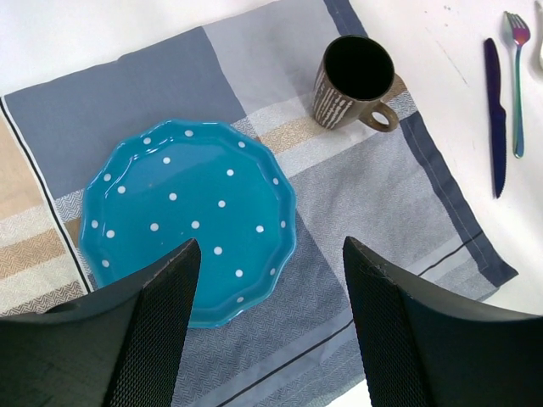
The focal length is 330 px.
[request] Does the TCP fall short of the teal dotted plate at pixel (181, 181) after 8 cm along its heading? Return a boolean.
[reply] true
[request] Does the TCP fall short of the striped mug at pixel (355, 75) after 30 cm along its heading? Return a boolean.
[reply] false
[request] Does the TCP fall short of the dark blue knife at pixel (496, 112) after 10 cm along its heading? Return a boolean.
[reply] true
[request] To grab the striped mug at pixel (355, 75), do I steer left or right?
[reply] right
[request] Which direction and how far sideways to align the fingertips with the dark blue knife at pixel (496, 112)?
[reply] right: 10.9 in
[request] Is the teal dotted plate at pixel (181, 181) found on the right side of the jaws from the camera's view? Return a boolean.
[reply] false
